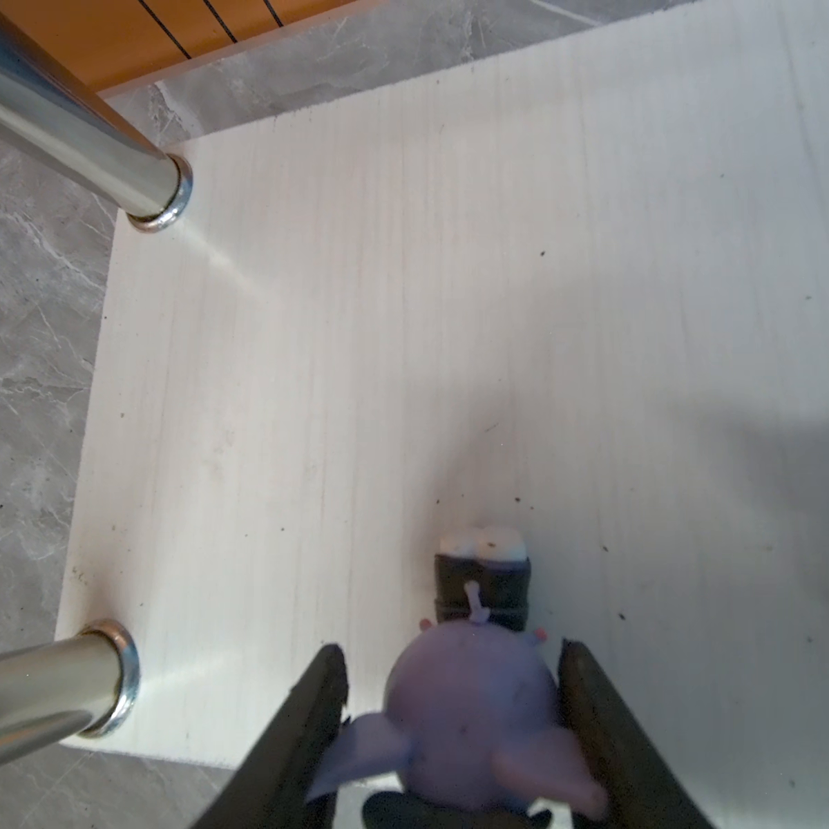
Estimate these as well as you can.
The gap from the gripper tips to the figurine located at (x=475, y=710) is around 1.4 centimetres.
